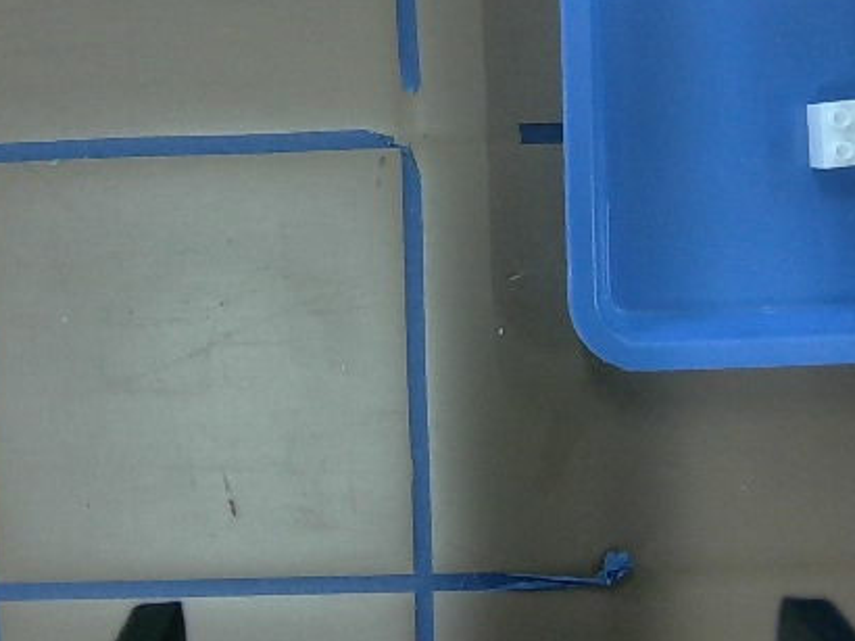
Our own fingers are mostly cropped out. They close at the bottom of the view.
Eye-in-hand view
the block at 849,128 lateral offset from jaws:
right: 19.9 centimeters
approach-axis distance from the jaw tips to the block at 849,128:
32.7 centimeters
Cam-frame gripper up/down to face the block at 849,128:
up
